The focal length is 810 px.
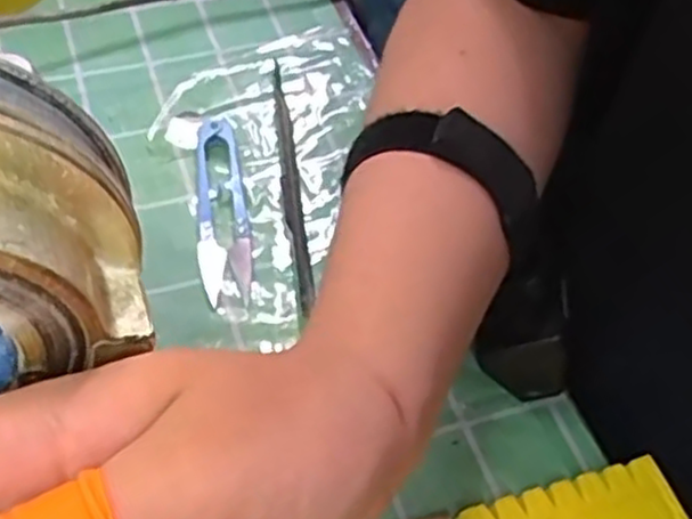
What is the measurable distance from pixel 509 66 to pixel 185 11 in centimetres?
21.3

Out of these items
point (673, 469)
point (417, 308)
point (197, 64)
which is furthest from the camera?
point (197, 64)

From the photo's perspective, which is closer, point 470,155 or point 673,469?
point 470,155

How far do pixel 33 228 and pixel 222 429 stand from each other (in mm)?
57

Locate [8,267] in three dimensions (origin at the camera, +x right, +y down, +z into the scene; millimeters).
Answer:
(-64, 2, 150)

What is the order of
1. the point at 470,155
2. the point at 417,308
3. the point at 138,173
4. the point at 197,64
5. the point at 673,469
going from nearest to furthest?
the point at 417,308 < the point at 470,155 < the point at 673,469 < the point at 138,173 < the point at 197,64

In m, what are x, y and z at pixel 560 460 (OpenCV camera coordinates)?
(0.085, 0.080, 0.336)

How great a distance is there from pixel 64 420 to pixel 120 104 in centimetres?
27.9

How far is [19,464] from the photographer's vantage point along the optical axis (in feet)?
0.548

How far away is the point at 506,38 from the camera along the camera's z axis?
32.8 cm

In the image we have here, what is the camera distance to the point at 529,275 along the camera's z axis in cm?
31.0

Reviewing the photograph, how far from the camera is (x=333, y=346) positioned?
213mm

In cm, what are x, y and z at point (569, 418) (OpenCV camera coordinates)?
(9.0, 6.4, 34.2)

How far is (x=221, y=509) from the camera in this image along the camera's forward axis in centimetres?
16.2

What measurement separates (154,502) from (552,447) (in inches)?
8.54

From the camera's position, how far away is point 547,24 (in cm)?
34.2

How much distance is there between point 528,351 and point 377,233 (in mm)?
90

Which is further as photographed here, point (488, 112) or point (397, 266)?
point (488, 112)

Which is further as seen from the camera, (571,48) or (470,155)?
(571,48)

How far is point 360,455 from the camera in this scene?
18.8 cm

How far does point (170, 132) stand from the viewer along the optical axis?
0.405 m

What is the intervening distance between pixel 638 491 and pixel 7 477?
0.239 metres

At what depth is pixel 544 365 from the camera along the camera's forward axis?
31.3 centimetres
